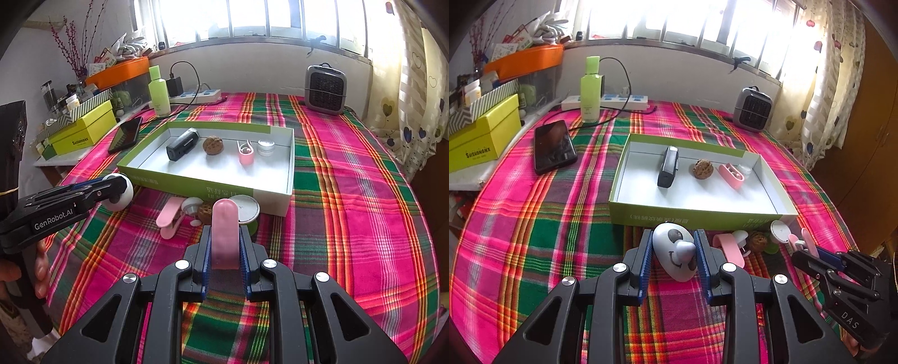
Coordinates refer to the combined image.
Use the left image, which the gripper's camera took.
Query: From where this photo was taken, how far away is the pink clip near <225, 233>? Give it in centimetres.
Result: ~10.7 centimetres
Query: The spot at pixel <293, 64> farther than the spot at pixel <289, 150> by? Give it in centimetres.
Result: ~22.3 centimetres
Query: Is the box near <269, 193> more in the foreground than the spot at pixel <309, 179>?
Result: Yes
Query: Tell me the distance from the camera to the spot at pixel <243, 229>. Give it in centimetres.
Result: ~11.2 centimetres
Query: If I'm looking through this camera, how far away is the spot at pixel <301, 220>? Give it in centimetres.
Result: ~17.3 centimetres
Query: what depth is the spot at pixel <214, 226> at
Give it in centimetres.
Result: ~11.0 centimetres
Query: For the log: distance between the box near <269, 193> and the spot at pixel <355, 231>? Give it in centimetres.
Result: ~11.5 centimetres
